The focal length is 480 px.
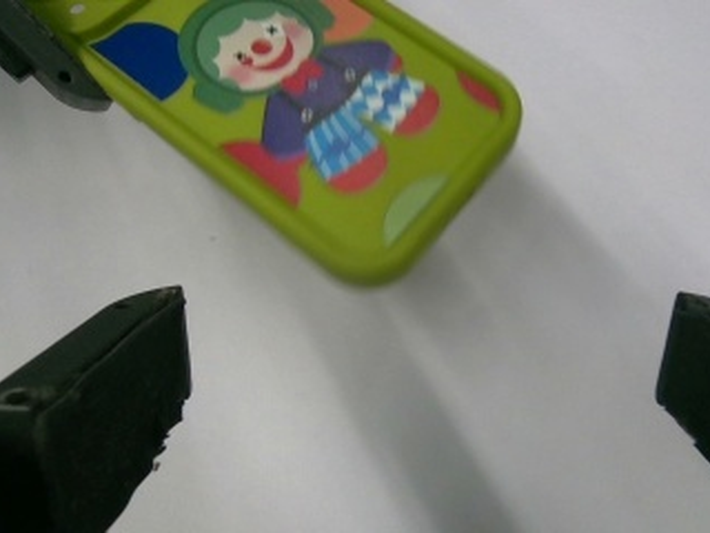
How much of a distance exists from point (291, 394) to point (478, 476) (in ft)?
0.233

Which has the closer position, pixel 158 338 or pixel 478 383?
pixel 158 338

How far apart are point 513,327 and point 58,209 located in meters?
0.208

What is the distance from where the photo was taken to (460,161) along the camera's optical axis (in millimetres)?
123

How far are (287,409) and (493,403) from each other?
0.074 m

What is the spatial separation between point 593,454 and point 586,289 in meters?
0.058

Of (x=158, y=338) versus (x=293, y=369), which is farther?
(x=293, y=369)

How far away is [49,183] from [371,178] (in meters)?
0.188

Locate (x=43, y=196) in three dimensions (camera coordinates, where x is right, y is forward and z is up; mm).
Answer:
(-147, 233, 33)

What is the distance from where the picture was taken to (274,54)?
0.451 ft

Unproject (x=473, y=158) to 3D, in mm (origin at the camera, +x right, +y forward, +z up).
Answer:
(30, 121, 27)

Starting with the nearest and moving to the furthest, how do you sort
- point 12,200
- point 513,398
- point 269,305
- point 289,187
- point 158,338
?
point 158,338 → point 289,187 → point 513,398 → point 269,305 → point 12,200

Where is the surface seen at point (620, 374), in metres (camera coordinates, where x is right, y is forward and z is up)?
(0.093, 0.164, -0.038)

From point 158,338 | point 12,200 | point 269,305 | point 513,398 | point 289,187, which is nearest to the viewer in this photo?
point 158,338

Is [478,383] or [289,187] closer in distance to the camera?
[289,187]

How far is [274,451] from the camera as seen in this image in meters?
0.172

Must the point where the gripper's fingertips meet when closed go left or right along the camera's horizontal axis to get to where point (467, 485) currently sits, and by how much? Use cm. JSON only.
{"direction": "right", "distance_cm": 2.4}

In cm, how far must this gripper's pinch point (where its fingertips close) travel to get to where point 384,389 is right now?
7.3

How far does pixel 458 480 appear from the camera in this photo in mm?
159

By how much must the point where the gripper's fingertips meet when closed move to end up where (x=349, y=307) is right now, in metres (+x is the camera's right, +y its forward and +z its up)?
(-0.016, 0.076, -0.009)

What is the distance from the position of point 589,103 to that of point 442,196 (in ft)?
0.441

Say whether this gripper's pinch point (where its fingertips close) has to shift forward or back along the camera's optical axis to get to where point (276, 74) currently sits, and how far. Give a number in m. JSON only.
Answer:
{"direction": "forward", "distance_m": 0.023}

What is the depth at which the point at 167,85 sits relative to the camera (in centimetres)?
13.5

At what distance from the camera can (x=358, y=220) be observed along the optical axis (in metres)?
0.119

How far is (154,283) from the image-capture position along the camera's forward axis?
20.6 centimetres

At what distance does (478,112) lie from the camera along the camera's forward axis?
12.8 centimetres

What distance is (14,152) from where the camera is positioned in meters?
0.246
